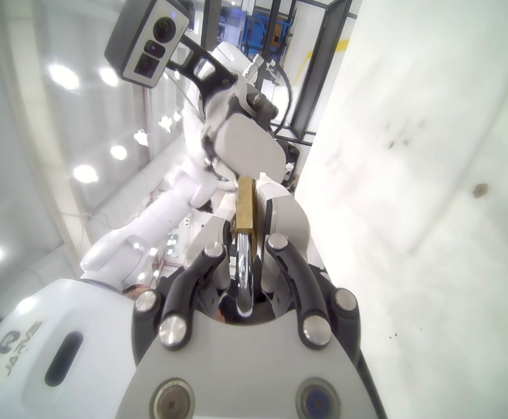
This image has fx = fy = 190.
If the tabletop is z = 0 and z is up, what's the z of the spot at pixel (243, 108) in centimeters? 21.5 cm
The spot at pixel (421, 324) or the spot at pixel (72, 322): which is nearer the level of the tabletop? the spot at pixel (421, 324)
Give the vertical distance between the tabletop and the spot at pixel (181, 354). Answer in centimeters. 22.0 cm
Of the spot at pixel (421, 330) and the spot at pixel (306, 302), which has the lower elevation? the spot at pixel (421, 330)
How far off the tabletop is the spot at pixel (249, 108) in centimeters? 21.0 cm
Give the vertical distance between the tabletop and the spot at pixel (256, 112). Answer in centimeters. 20.2 cm
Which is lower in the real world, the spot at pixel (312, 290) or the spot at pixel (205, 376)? the spot at pixel (312, 290)
